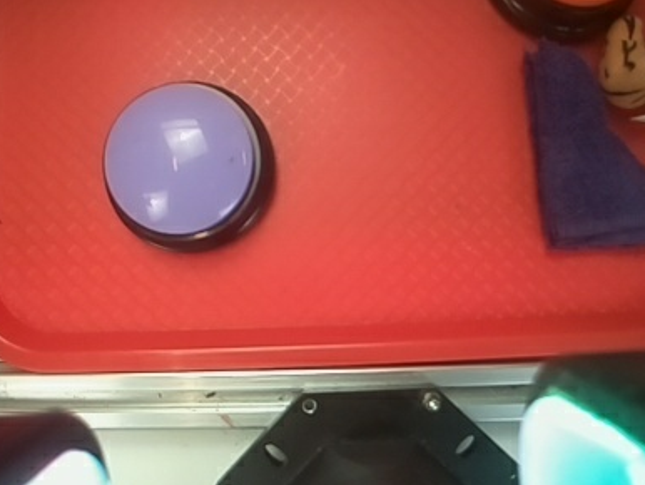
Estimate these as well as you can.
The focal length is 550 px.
Find the red tray and give the pixel. Not visible? Then just say 'missing'.

(x=15, y=291)

Tell me the distance between the camera and point (x=572, y=275). In cm, please.

29.8

How far is point (x=266, y=253) away from point (x=176, y=122), in cm?

8.2

Where in the image do you see a purple button, and how far from the camera (in cm)? Not visible? Then just say 'missing'.

(x=182, y=161), 26.6 centimetres

